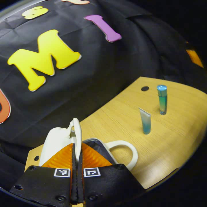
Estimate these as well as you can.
Q: How far does the translucent blue tube seen at (146, 121) lie from the point of view of this shot? Tell me briefly.
A: Estimated at 0.251 metres.
Q: How far does pixel (117, 84) lie from the point of view of this shot? Tell me briefly.
A: Estimated at 0.561 metres.
Q: How far does pixel (29, 158) lie from the point of view of this shot? Tell me briefly.
A: Estimated at 0.344 metres.
Q: How far does pixel (35, 126) lie from the point of view of this shot? Tell me briefly.
A: Estimated at 0.407 metres.
Q: How far does pixel (81, 171) lie from the point of view of this shot? Tell me briefly.
A: Estimated at 0.062 metres.
Q: How far does pixel (40, 152) lie from the point of view of this shot? Tell me briefly.
A: Estimated at 0.387 metres.
Q: Can you tell me whether pixel (14, 94) or pixel (140, 163) is closer to the camera? Tell me briefly.
A: Closer: pixel (140, 163)
